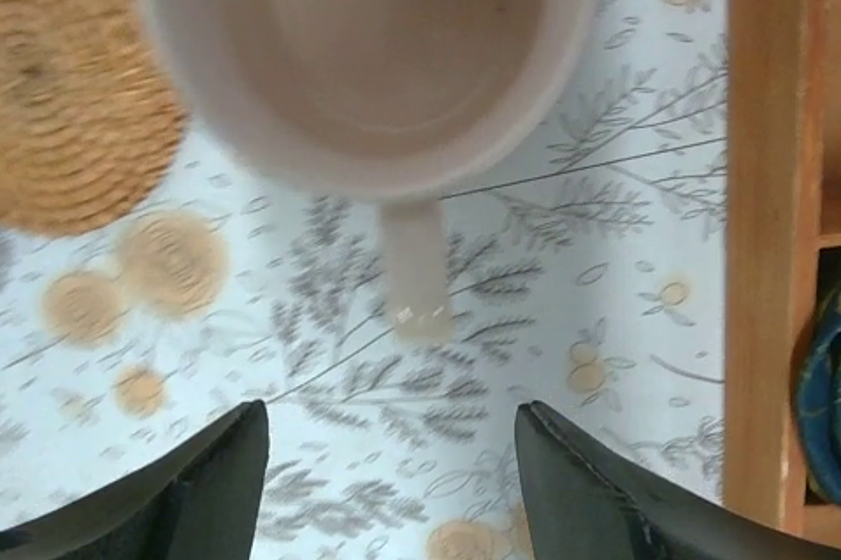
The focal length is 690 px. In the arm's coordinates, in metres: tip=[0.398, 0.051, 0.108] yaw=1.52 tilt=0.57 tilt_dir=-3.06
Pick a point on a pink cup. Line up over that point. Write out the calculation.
Pink cup: pixel (371, 23)
Going straight down, the gripper lands at: (418, 294)
Error right in the picture ~ -0.015 m
Error up in the picture ~ 0.088 m
Picture right, in the arm's axes = (cos(yaw), sin(yaw)) = (cos(1.52), sin(1.52)) = (0.051, 0.999)
Picture up, in the arm's axes = (-sin(yaw), cos(yaw)) = (-0.999, 0.051)
Move = error right * picture right + error up * picture up = -0.015 * (0.051, 0.999) + 0.088 * (-0.999, 0.051) = (-0.089, -0.010) m
New position = tip + move = (0.398, 0.051) + (-0.089, -0.010) = (0.309, 0.041) m
Distance to move = sqrt((-0.089)**2 + (-0.010)**2) = 0.090 m
Lined up to begin with (within 0.02 m)? 0.090 >= 0.02, so no
